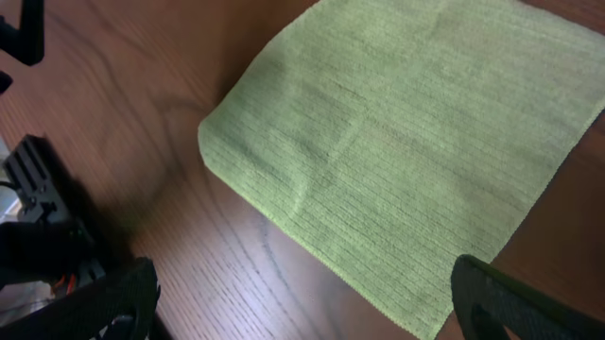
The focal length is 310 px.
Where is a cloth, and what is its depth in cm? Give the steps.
Pixel: (415, 142)
Endpoints: (292, 22), (533, 205)
Apparent size = sqrt((533 - 292)^2 + (205 - 22)^2) = 303 px
Actual size: about 30.1 cm
Distance from the camera = focal length * actual size / apparent size = 310 * 30.1 / 303 = 30.8 cm
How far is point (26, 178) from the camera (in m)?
0.422
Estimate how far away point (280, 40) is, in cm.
35.7
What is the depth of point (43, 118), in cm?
47.5
